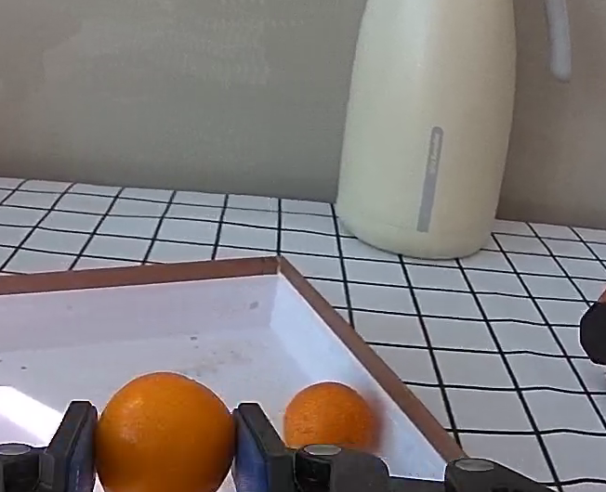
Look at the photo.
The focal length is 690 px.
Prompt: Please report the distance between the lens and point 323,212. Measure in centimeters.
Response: 61.0 cm

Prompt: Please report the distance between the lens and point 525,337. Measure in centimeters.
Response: 44.4 cm

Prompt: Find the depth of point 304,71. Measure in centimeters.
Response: 61.9 cm

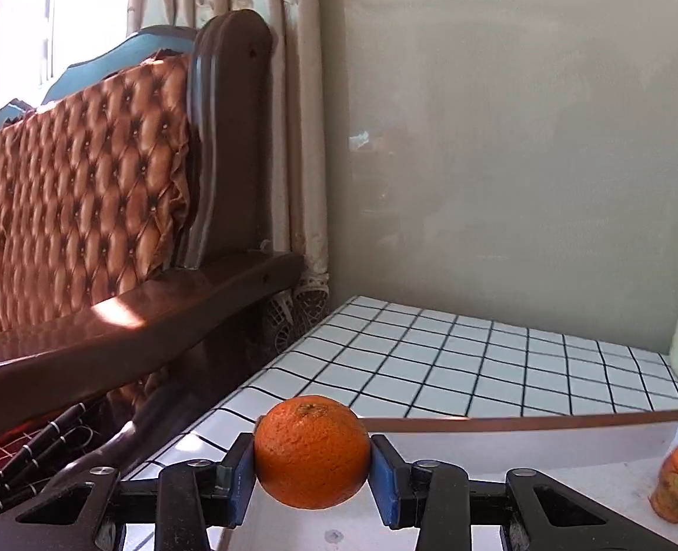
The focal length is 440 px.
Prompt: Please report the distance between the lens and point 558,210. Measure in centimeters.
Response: 50.8 cm

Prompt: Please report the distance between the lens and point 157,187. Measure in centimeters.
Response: 49.3 cm

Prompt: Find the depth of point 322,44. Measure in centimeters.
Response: 58.2 cm

